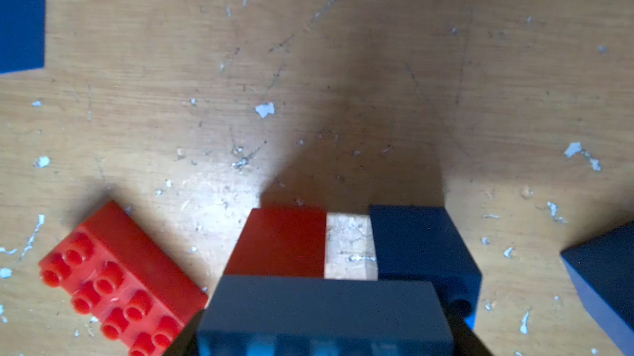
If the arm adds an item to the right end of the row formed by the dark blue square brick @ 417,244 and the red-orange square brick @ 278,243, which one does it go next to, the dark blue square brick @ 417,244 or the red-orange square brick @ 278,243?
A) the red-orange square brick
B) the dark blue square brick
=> B)
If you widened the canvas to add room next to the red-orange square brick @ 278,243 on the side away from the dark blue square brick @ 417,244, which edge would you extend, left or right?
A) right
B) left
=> B)
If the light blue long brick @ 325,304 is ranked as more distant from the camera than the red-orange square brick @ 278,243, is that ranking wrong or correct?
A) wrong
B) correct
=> A)
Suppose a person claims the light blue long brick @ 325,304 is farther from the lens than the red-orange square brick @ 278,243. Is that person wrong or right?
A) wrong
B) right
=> A)
